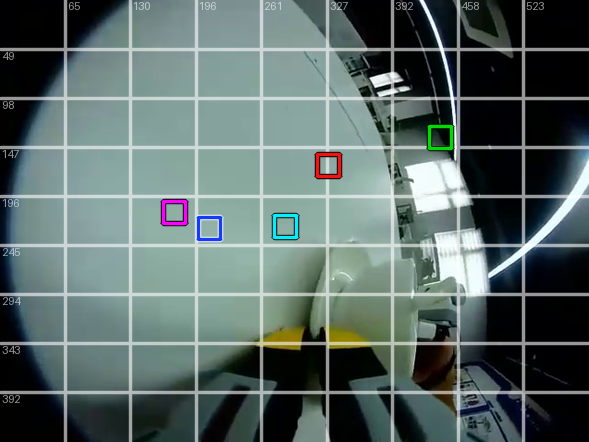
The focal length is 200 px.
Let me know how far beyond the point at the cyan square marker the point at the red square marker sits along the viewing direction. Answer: 8.2 cm
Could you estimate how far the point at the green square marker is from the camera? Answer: 375.1 cm
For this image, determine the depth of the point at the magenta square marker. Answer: 6.8 cm
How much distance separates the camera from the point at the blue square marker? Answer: 8.1 cm
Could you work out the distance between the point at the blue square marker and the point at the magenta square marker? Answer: 1.8 cm
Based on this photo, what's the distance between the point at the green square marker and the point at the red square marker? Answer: 563.9 cm
